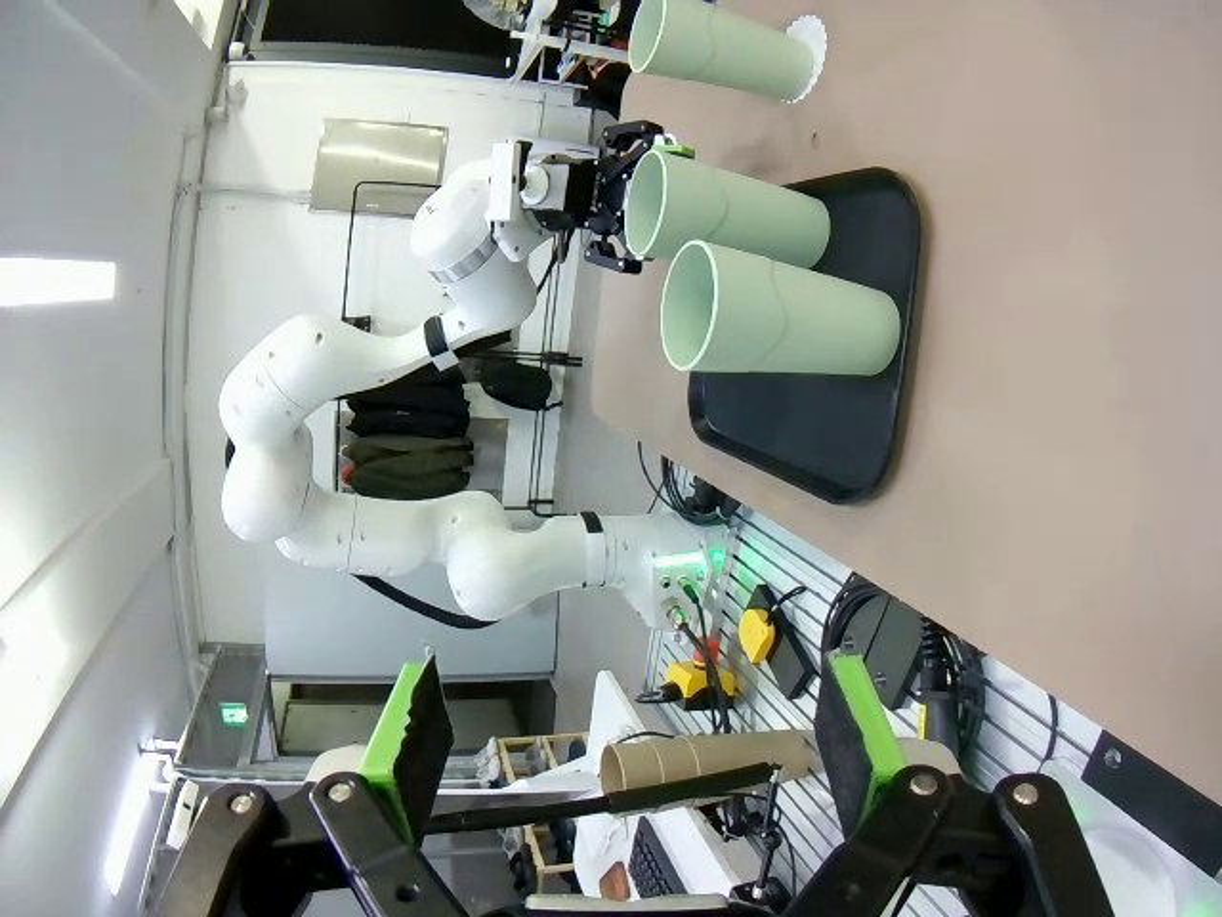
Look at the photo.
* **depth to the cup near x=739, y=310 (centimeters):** 41.4
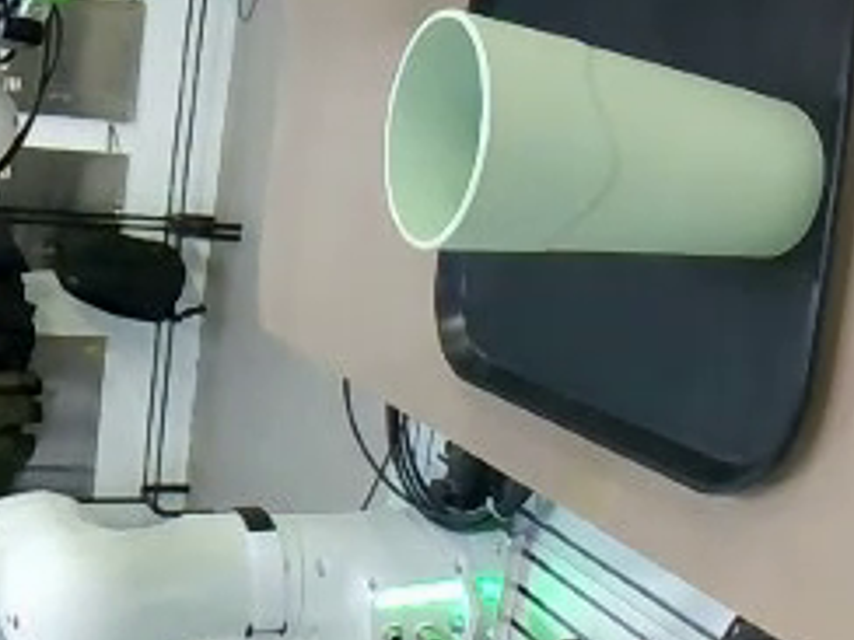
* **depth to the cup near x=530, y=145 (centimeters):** 41.5
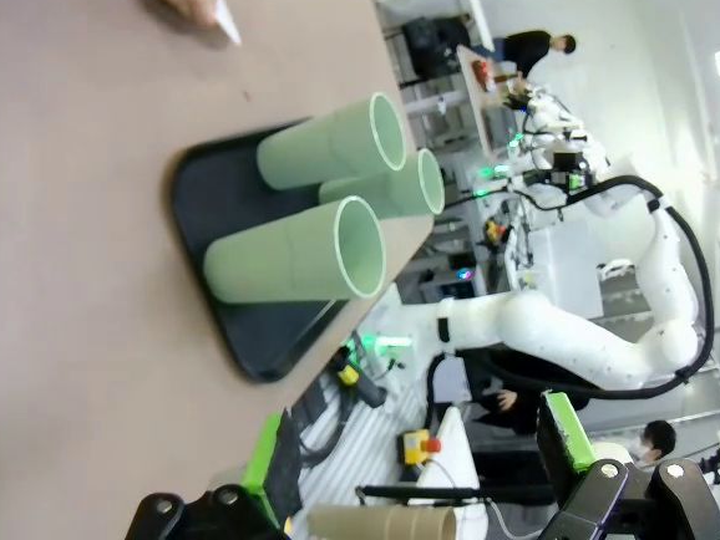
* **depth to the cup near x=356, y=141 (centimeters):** 45.3
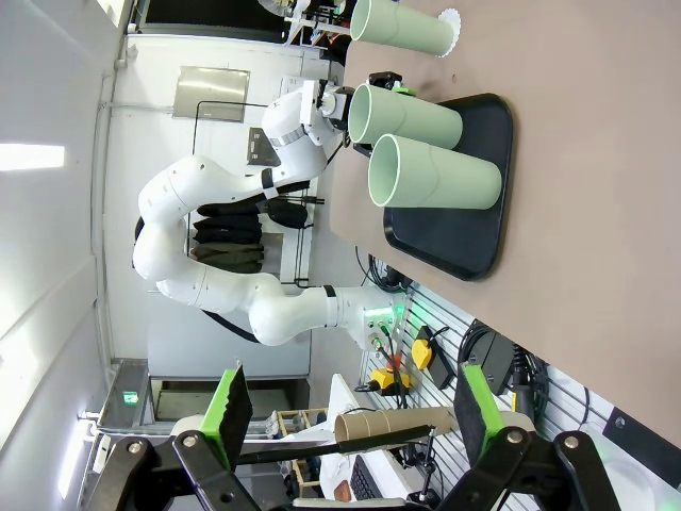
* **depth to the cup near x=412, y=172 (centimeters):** 41.4
